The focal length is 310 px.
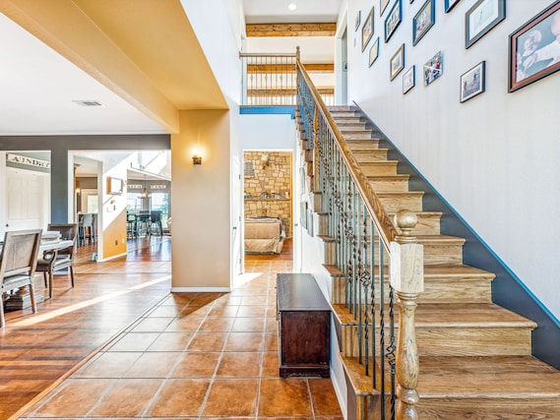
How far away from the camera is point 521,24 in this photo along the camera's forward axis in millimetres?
1804

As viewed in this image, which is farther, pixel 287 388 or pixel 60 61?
pixel 60 61

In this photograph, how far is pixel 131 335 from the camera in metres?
2.91

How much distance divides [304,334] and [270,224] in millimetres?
5388

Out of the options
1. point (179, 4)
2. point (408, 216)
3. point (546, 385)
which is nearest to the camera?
point (408, 216)

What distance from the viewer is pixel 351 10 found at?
564 cm

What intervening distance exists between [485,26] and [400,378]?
233 centimetres

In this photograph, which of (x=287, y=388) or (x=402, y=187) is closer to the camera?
(x=287, y=388)

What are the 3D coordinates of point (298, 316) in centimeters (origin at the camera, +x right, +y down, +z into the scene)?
(13, 76, 221)

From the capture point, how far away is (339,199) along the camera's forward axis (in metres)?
2.02

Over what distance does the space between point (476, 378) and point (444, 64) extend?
2372 millimetres

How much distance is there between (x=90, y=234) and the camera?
9651 millimetres

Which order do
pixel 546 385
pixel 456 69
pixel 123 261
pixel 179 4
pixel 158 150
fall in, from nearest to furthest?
pixel 546 385, pixel 179 4, pixel 456 69, pixel 158 150, pixel 123 261

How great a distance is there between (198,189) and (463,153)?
3.29 meters

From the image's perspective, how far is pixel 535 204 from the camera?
1685mm

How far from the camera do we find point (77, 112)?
13.9ft

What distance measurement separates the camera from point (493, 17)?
2.03 metres

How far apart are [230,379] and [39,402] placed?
1.21 metres

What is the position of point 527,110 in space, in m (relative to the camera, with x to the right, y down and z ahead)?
(1.40, -0.56, 1.76)

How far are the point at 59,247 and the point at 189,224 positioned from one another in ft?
5.72

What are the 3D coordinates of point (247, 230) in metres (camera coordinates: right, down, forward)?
(-0.81, 0.51, 7.55)

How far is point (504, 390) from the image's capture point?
134 cm
